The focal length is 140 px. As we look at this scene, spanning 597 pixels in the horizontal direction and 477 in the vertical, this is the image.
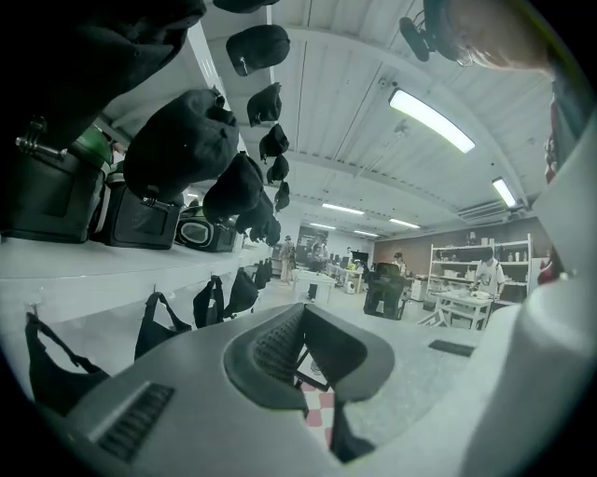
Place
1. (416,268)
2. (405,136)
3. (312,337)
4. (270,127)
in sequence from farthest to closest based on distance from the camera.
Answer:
(416,268), (405,136), (270,127), (312,337)

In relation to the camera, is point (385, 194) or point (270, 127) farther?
point (385, 194)

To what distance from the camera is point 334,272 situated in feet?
15.045

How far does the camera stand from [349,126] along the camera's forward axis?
1602 millimetres

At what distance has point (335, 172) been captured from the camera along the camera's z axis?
2.698m

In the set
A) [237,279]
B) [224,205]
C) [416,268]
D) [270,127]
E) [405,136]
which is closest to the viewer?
[224,205]

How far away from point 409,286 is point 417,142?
14.968 ft

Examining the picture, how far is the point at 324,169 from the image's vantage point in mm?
2555

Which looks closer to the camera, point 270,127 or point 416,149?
point 270,127

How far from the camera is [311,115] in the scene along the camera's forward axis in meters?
1.544

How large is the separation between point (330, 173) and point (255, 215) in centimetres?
269.9

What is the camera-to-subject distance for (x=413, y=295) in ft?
12.427

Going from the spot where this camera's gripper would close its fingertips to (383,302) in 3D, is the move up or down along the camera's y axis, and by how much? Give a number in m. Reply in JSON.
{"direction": "down", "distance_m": 0.819}

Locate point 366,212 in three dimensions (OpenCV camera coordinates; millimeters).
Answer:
(2078, -718, 4189)

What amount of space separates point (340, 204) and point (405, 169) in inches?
84.50

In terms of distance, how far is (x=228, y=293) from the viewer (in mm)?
562

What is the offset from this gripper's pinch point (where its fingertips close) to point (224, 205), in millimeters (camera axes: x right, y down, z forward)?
(-225, -140, 260)

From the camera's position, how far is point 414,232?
4.031m

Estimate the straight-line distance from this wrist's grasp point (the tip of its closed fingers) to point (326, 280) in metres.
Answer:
2.141

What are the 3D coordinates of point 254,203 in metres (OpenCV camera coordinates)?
(-0.143, -0.099, 0.418)

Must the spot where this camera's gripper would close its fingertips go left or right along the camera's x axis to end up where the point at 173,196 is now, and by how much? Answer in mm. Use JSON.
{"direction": "left", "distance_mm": 253}

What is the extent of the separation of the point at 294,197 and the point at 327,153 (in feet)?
7.016

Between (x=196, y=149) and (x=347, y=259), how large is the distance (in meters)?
4.518

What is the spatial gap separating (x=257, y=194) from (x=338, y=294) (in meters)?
4.061

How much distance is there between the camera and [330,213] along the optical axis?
4497mm

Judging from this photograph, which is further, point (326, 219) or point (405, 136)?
point (326, 219)

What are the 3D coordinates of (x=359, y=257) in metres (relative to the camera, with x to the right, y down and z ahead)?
(1.861, 0.697, 4.206)
